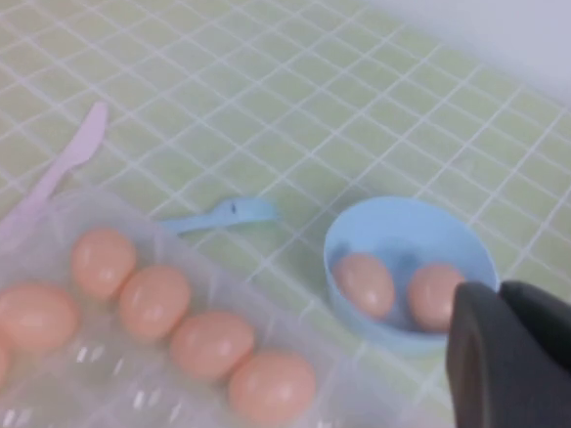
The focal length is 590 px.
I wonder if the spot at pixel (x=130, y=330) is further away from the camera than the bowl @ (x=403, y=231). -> nope
